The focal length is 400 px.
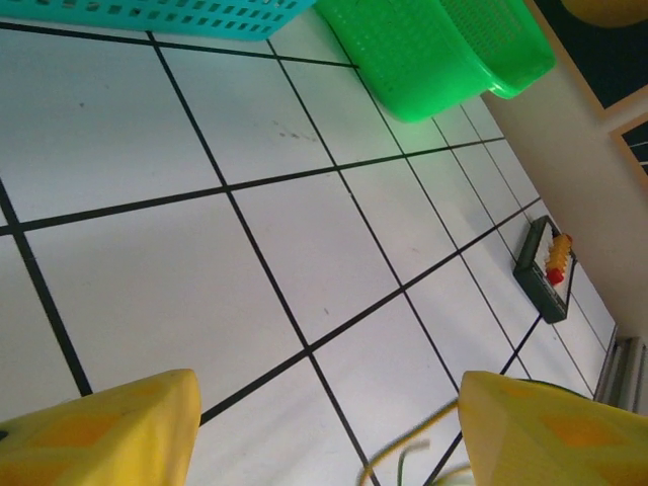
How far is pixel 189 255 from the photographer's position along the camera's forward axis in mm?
194

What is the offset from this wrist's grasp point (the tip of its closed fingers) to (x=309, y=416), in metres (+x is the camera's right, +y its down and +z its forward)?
(-0.008, 0.051, 0.105)

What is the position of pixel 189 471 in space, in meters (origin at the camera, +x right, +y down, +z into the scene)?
(-0.052, 0.089, 0.156)

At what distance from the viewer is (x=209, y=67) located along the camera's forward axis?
0.256 m

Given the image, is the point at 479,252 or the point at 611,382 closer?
the point at 479,252

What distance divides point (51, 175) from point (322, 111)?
0.201 meters

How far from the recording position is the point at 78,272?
160 millimetres

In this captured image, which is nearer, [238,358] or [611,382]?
[238,358]

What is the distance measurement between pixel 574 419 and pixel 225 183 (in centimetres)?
19.6

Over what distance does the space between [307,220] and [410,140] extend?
7.29 inches

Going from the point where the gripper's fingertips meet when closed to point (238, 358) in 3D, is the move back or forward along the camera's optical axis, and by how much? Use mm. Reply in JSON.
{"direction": "forward", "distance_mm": 94}

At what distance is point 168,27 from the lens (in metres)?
0.236

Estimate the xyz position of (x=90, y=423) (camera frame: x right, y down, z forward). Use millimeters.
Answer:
(-41, 32, 70)

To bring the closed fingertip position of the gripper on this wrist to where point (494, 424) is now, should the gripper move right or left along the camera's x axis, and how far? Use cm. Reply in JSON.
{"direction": "right", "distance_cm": 3.2}

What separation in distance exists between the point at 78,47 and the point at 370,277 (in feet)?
0.689

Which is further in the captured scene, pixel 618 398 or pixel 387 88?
pixel 618 398

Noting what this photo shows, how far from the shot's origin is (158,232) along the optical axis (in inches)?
7.45

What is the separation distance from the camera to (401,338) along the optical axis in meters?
0.263

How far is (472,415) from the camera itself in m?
0.088

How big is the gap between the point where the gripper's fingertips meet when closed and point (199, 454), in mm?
98

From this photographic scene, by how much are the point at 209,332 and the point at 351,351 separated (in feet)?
0.286

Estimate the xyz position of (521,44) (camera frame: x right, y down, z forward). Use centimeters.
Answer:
(27.9, -28.1, 55.3)

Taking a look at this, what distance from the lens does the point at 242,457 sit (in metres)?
0.170

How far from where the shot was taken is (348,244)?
0.883 ft

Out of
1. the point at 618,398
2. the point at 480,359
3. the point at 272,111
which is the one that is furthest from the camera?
the point at 618,398

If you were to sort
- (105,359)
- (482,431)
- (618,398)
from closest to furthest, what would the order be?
(482,431) → (105,359) → (618,398)

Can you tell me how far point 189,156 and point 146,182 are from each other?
1.27 inches
